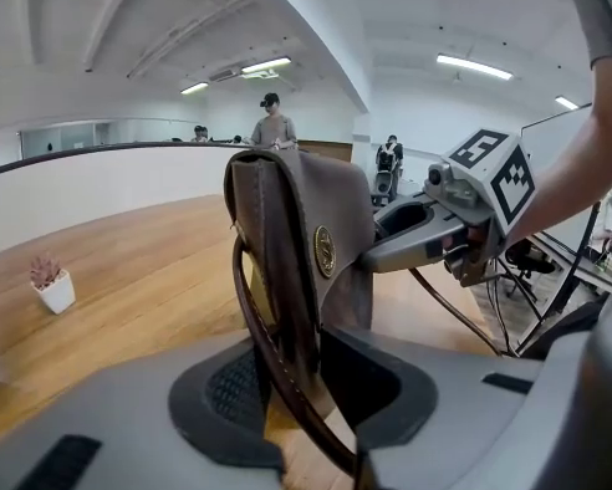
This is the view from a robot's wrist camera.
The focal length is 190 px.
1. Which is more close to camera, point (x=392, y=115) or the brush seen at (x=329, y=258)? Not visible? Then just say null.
null
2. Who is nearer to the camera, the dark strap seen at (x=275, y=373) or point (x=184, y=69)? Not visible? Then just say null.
The dark strap seen at (x=275, y=373).
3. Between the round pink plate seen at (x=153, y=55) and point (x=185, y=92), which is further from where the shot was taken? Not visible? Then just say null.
null
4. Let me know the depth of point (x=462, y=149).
0.15 m.
